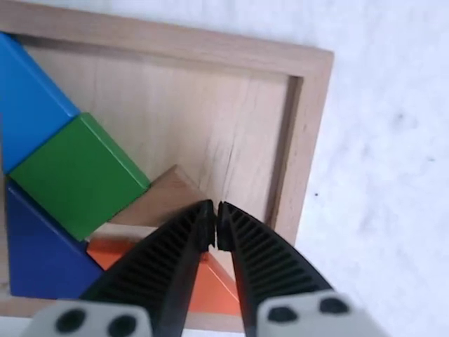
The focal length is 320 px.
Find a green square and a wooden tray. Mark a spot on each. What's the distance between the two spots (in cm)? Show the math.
Green square: at (78, 175), depth ≈ 11.2 cm
Wooden tray: at (225, 107), depth ≈ 11.8 cm
Offset in the image plane ≈ 5.8 cm
Depth offset = 11.8 − 11.2 = 0.6 cm
Total distance = √(offset in the image plane² + depth offset²) = √(5.8² + 0.6²) = 5.8 cm
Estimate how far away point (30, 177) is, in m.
0.112
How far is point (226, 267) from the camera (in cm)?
13.5
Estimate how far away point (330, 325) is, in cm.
6.8
